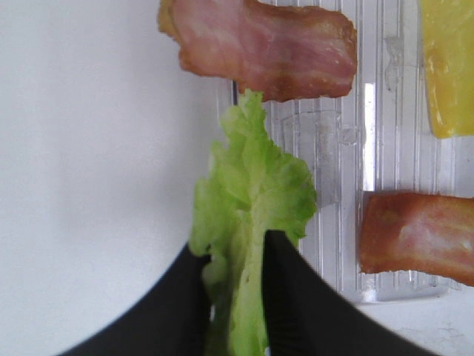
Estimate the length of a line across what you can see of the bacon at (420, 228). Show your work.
Real span ≈ 4.1 cm
Edge pixels: (416, 269), (424, 194)
Span in the image = √((424 − 416)² + (269 − 194)²) = 75 px
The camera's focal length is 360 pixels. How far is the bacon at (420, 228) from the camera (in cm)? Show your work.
Distance = focal length × real span ÷ span in the image = 360 × 4.1 ÷ 75 = 19.7 cm
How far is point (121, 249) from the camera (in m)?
0.182
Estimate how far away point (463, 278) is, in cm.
18.5
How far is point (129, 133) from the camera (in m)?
0.177
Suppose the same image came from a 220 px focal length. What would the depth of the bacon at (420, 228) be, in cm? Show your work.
Distance = focal length × real span ÷ span in the image = 220 × 4.1 ÷ 75 = 12.0 cm
